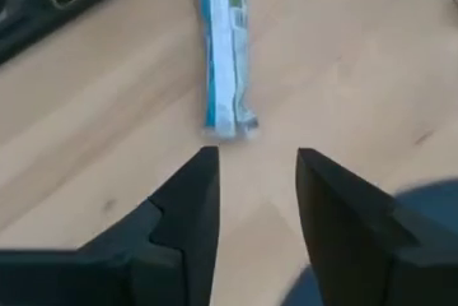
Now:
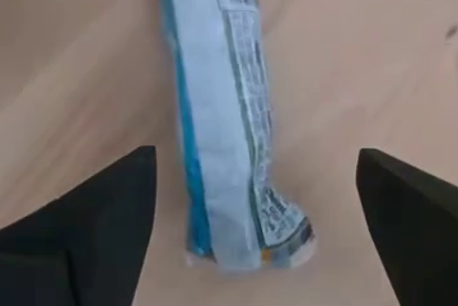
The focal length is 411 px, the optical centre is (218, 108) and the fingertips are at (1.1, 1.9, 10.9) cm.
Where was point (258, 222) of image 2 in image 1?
[235, 113]
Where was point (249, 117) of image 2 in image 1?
[238, 74]
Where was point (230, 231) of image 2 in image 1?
[224, 114]
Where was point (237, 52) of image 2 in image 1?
[235, 47]
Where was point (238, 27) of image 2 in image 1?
[237, 37]
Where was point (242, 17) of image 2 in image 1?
[240, 33]
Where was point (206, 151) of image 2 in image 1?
[218, 82]
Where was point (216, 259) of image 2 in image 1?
[216, 126]
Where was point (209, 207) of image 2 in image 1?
[216, 104]
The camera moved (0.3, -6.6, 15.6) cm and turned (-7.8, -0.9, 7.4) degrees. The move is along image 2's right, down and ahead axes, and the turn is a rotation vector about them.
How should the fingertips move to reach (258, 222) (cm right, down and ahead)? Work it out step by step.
Match in image 1: (235, 113)
Lens distortion: small
Without the rotation = (235, 113) rotated by (7.8, 0.9, -7.4) degrees = (238, 54)
Parallax in y = 54 - 222 = -168 px
Pixels from centre = 54 - 108 = -54 px
Depth = (focal length * move down - pixels from centre * move ahead) / parallax = (411 * (-6.6) - (-54) * 15.6) / (-168) = (-2712.6 - (-842.4)) / (-168) = -1870.2 / (-168) = 11.1 cm
Right of the camera = (x - centre x) * depth / focal length = (258 - 218) * 11.1 / 411 = 1.1 cm
Down from the camera = (y - centre y) * depth / focal length = (222 - 108) * 11.1 / 411 = 3.1 cm
From the fingertips = (right, down, depth) - fingertips = (1.1, 3.1, 11.1) - (1.1, 1.9, 10.9) = (0.0, 1.2, 0.2) cm
If I closed now, would that point be between the fingertips? maybe
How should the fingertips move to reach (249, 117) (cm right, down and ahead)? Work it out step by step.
Match in image 1: (238, 74)
Lens distortion: small
Without the rotation = (238, 74) rotated by (7.8, 0.9, -7.4) degrees = (237, 14)
Parallax in y = 14 - 117 = -103 px
Pixels from centre = 14 - 108 = -94 px
Depth = (focal length * move down - pixels from centre * move ahead) / parallax = (411 * (-6.6) - (-94) * 15.6) / (-103) = (-2712.6 - (-1466.4)) / (-103) = -1246.2 / (-103) = 12.1 cm
Right of the camera = (x - centre x) * depth / focal length = (249 - 218) * 12.1 / 411 = 0.9 cm
Down from the camera = (y - centre y) * depth / focal length = (117 - 108) * 12.1 / 411 = 0.3 cm
From the fingertips = (right, down, depth) - fingertips = (0.9, 0.3, 12.1) - (1.1, 1.9, 10.9) = (-0.2, -1.6, 1.2) cm
If I closed now, would that point be between the fingertips? no
